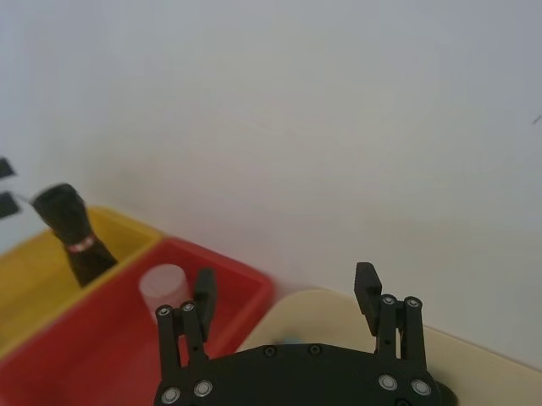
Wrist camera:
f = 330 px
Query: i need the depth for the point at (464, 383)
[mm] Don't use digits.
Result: three hundred five millimetres
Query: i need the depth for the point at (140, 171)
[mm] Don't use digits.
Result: four hundred forty-seven millimetres
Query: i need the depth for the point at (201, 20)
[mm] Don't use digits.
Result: two hundred seventy-three millimetres
